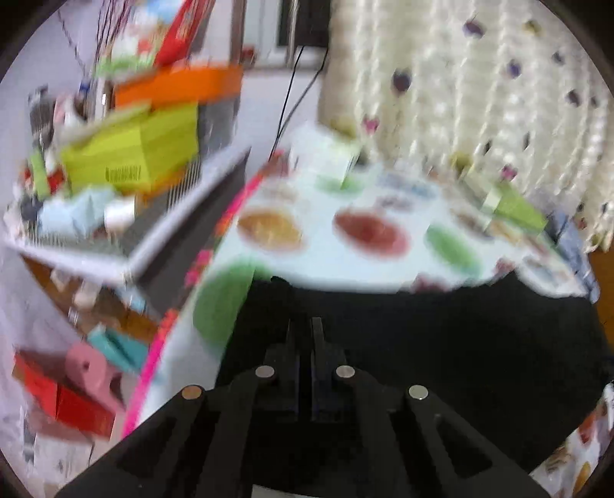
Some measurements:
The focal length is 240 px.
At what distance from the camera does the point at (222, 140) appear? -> 48.5 cm
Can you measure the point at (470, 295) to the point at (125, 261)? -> 37.9 cm
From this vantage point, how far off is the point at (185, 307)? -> 17.4 cm
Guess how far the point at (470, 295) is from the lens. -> 20.4 cm
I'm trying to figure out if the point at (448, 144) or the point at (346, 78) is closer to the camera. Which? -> the point at (346, 78)
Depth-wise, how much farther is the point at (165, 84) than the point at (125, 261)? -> 7.9 cm
